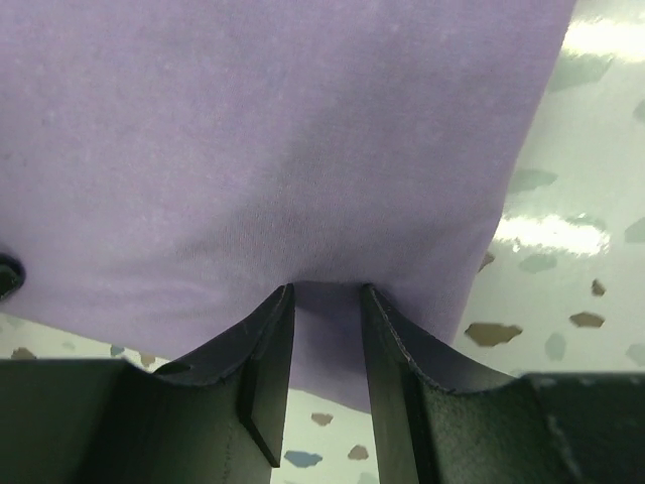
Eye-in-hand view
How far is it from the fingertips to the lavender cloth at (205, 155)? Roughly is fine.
68 millimetres
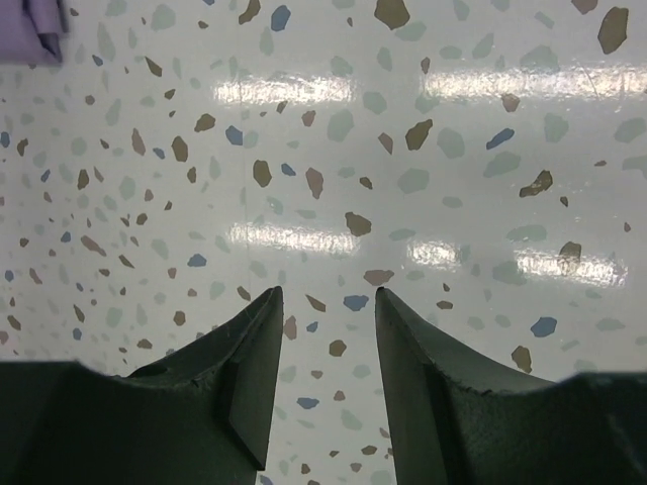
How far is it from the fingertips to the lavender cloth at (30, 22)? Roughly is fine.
327 millimetres
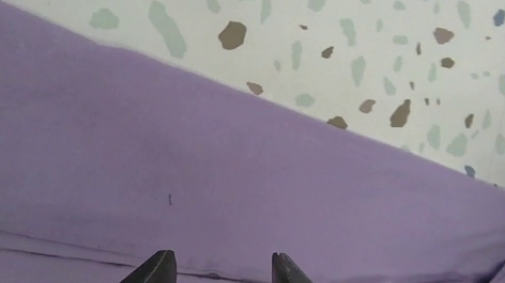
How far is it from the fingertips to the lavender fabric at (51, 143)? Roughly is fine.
120 millimetres
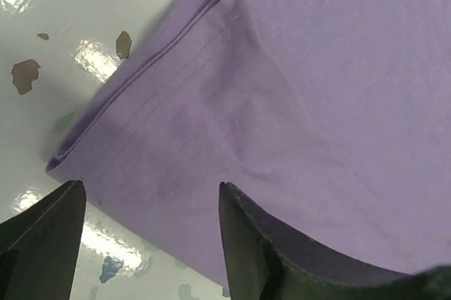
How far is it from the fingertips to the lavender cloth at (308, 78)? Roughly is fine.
146 millimetres
